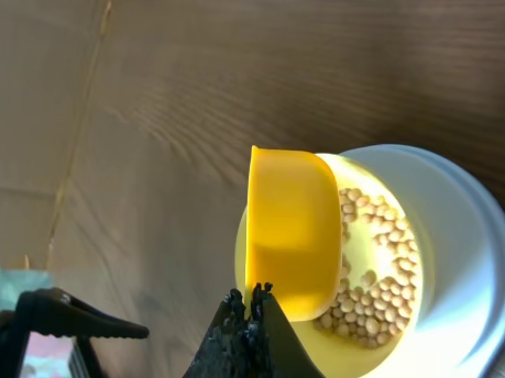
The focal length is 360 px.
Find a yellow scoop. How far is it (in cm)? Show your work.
Pixel: (293, 230)
Endpoints: (246, 233), (339, 235)
Size in pixels = sqrt((339 - 246)**2 + (235 - 233)**2) = 93 px
Actual size ~ 3.1 cm
Distance from the camera = focal length * actual size / size in pixels = 360 * 3.1 / 93 = 12.0 cm
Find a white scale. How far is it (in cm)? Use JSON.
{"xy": [437, 364], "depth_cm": 18.2}
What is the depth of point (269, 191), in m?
0.116
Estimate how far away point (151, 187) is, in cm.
52.4
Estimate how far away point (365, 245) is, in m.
0.206
